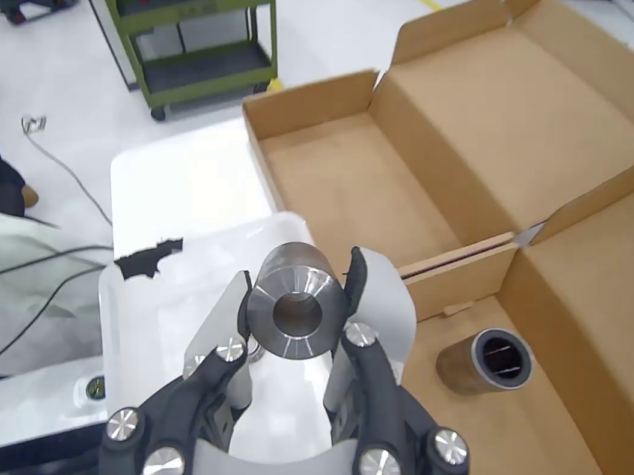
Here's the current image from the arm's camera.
Question: Compared to 4.2 in, is the smaller metal cylinder at column 490, row 360 wider?
Answer: Nope.

Question: What is the true length of the smaller metal cylinder at column 490, row 360, not its size in pixels?
Answer: 3.1 in.

Question: The smaller metal cylinder at column 490, row 360 is how far from the camera?
Answer: 9.6 in.

